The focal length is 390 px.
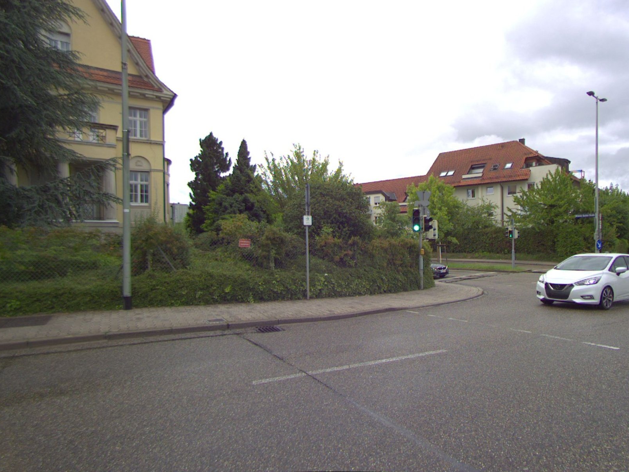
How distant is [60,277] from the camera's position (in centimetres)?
842

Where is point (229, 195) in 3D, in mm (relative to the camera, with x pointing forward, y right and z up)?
(19988, -4268, 1973)

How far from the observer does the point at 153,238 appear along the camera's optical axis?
29.7ft

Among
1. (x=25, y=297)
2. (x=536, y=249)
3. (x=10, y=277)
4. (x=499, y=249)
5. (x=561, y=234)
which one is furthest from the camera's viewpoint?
(x=499, y=249)

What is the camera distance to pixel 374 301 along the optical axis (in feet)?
33.2

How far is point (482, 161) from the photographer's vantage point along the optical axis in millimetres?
49478

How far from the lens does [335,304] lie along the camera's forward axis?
31.4ft

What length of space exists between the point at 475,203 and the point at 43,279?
155 feet

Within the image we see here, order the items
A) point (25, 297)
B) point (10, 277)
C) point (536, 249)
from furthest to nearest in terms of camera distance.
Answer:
point (536, 249) > point (10, 277) > point (25, 297)

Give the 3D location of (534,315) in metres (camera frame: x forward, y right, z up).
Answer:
(8.42, 4.99, -1.72)

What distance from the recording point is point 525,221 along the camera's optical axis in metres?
41.6

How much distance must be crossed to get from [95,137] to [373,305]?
1805 centimetres

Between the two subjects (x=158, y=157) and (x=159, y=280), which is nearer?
(x=159, y=280)

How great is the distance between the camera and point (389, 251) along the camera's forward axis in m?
13.4

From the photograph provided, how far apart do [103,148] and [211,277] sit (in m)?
12.6

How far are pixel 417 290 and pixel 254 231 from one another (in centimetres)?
587

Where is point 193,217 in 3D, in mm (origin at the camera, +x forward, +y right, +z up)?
(23348, -7077, 1028)

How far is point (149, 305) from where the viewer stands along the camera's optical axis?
8.69 meters

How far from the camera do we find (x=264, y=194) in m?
17.1

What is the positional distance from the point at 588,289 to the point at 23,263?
13.8 m

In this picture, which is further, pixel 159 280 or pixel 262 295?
pixel 262 295

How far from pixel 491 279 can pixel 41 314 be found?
18089mm

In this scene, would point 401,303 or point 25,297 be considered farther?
point 401,303
